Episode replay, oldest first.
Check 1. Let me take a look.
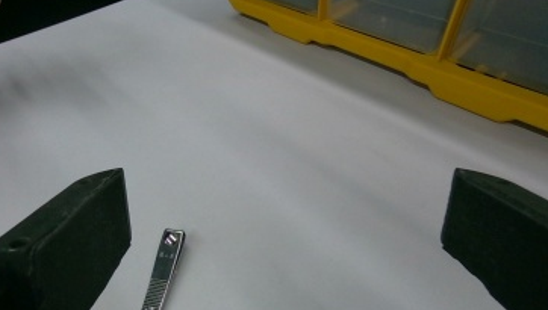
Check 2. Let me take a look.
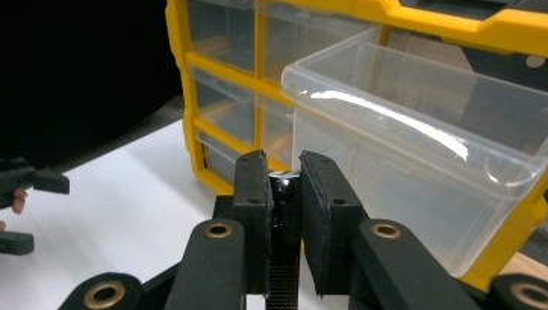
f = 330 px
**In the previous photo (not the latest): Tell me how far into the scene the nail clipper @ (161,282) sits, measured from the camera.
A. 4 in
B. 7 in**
B

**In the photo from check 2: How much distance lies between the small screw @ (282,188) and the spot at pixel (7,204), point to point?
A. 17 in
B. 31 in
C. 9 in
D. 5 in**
A

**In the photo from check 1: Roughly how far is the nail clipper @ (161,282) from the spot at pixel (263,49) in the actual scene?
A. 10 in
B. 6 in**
A

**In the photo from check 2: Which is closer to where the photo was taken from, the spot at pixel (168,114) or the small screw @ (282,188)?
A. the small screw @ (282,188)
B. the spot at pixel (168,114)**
A

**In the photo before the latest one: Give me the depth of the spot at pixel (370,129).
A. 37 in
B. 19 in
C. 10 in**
C

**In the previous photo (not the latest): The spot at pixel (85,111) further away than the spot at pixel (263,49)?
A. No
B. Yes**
A

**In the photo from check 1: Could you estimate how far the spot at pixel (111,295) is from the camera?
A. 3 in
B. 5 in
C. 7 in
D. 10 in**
C

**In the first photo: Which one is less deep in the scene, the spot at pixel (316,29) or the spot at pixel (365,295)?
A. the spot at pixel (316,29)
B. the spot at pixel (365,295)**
B

